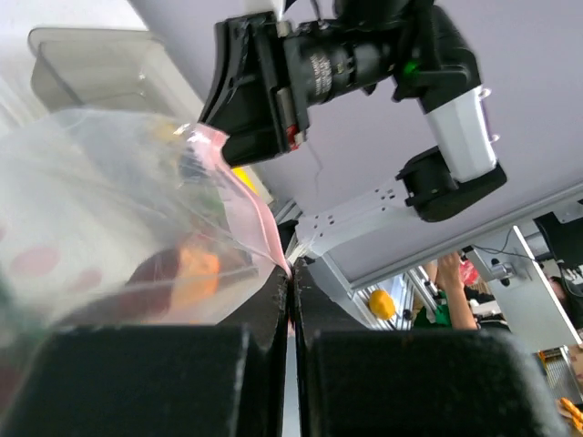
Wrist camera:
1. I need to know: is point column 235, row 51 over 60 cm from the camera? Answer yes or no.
No
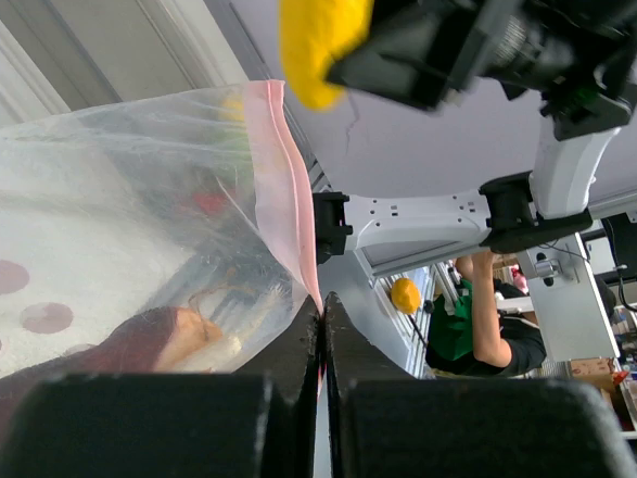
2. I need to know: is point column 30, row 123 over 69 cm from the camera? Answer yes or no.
No
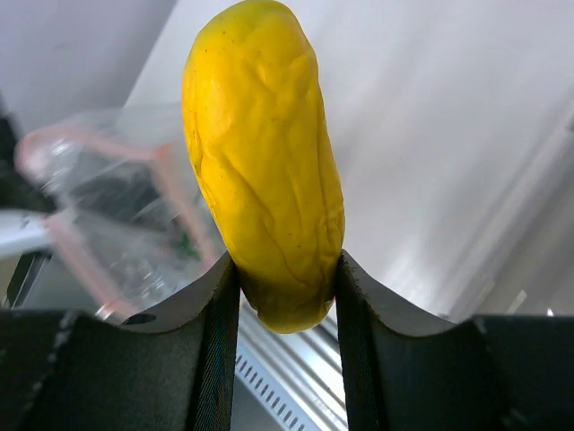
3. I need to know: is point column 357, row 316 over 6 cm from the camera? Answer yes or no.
Yes
